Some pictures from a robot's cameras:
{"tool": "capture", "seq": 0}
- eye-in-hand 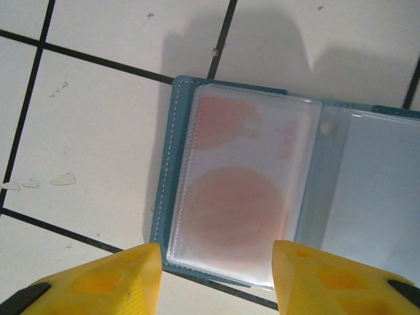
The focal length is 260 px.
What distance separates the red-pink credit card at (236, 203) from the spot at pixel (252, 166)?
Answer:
21mm
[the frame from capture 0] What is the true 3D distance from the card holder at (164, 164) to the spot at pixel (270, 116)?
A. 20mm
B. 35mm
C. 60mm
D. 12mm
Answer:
C
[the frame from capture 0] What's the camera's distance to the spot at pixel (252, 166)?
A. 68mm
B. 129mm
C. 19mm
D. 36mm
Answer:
B
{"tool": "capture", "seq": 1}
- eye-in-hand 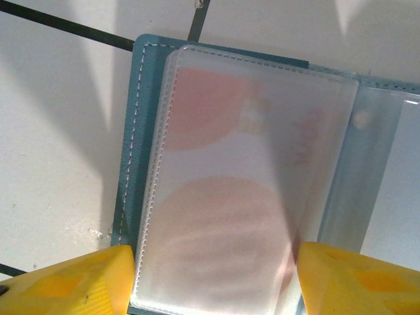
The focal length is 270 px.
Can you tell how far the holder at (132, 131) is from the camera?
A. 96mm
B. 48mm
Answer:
A
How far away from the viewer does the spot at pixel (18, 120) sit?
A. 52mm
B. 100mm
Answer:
B
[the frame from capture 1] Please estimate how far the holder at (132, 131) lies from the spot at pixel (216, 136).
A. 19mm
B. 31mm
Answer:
B
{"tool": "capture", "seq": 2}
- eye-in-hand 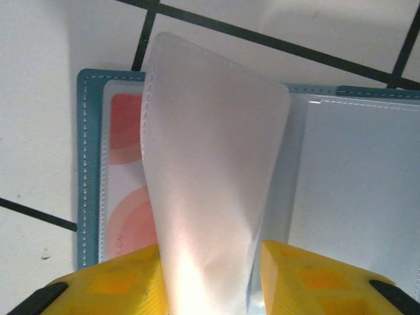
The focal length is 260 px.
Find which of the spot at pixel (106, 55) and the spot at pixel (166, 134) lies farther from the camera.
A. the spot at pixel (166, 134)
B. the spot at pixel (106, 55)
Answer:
B
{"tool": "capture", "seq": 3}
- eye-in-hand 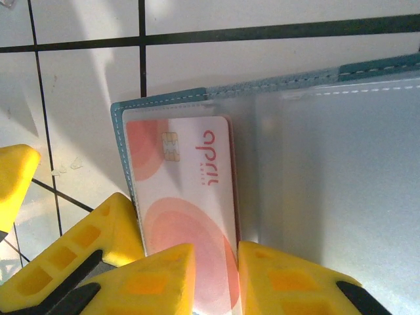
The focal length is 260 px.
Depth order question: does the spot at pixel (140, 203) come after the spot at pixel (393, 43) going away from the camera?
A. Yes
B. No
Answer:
A
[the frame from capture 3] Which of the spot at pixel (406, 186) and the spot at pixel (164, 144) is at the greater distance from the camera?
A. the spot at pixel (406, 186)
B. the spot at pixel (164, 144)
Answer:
B
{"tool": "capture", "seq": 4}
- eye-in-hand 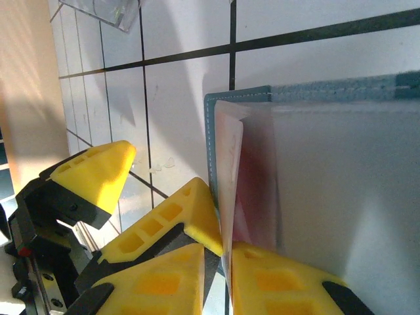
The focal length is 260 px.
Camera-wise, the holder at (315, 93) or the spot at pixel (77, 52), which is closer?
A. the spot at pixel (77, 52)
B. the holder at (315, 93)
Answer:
B
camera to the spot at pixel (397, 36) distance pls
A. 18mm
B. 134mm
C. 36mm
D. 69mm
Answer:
D
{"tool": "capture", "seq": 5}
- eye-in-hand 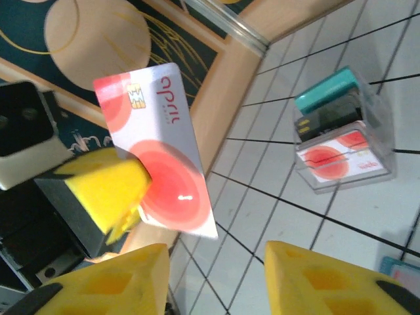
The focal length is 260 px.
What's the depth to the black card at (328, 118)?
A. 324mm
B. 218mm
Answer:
A
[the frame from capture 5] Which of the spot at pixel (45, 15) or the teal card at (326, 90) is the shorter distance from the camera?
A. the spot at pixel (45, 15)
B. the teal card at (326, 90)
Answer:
B
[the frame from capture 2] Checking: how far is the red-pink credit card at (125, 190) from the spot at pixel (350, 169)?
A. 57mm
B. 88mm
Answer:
B
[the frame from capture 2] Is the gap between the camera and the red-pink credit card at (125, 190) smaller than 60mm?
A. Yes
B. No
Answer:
B
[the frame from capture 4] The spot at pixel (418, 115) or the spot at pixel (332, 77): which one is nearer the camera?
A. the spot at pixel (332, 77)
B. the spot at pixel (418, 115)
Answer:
B
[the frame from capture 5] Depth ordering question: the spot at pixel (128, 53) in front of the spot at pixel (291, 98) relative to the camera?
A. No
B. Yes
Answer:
A
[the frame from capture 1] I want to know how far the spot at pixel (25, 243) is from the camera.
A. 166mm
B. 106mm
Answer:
B
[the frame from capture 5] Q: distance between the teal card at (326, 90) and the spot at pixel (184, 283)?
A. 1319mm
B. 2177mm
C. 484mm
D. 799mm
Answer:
C
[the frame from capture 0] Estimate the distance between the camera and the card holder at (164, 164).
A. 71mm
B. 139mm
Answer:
B
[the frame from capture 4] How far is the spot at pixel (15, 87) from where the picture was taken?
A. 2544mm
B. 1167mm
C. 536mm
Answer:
C
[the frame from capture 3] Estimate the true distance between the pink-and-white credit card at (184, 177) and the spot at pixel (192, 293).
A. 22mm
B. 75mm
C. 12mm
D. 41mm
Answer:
D
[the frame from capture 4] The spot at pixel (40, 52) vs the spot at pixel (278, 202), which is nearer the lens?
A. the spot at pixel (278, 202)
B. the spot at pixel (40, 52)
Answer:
A
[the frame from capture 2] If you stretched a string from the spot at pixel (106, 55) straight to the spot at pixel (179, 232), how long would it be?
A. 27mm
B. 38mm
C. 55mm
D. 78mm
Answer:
D
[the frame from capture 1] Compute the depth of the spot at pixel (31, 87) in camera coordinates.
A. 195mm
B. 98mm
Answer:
B
